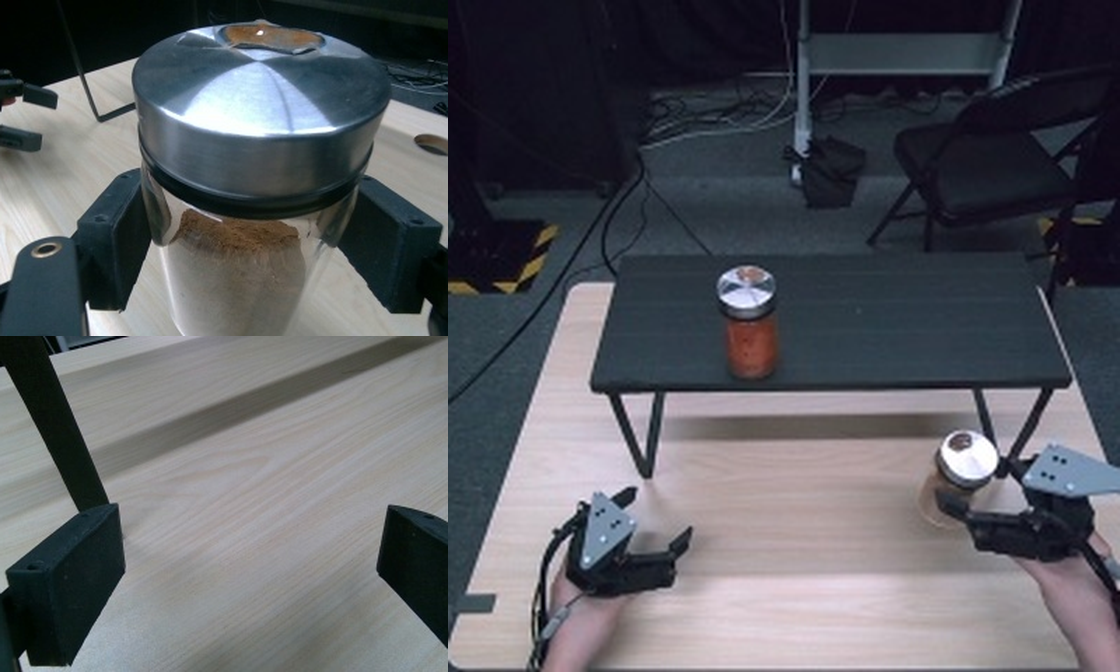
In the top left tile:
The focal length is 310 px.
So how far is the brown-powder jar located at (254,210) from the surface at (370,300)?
about 24.3 cm
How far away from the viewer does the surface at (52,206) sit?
about 32.9 cm
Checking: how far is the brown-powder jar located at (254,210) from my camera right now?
about 6.3 cm
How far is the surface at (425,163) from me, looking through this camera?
about 39.2 cm
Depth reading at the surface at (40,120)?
about 47.3 cm
